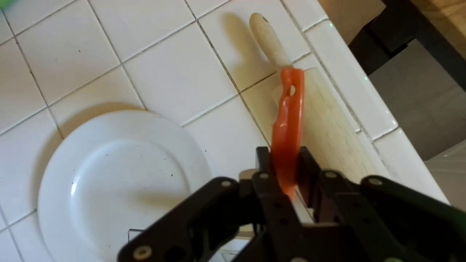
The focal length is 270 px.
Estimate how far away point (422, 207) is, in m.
0.10
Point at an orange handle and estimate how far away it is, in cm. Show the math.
Location: (287, 128)
Edge pixels: (272, 131), (300, 134)
Apparent size = √((300 - 272)² + (134 - 131)²) = 28 px
Actual size ≈ 1.7 cm
Depth = focal length · actual size / apparent size = 270 · 1.7 / 28 = 16.4 cm
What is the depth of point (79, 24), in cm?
35.9
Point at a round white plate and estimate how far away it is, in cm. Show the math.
Location: (126, 166)
Edge pixels: (44, 239), (177, 125)
Apparent size = √((177 - 44)² + (239 - 125)²) = 175 px
Actual size ≈ 20.4 cm
Depth = focal length · actual size / apparent size = 270 · 20.4 / 175 = 31.5 cm
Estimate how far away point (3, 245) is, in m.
0.34
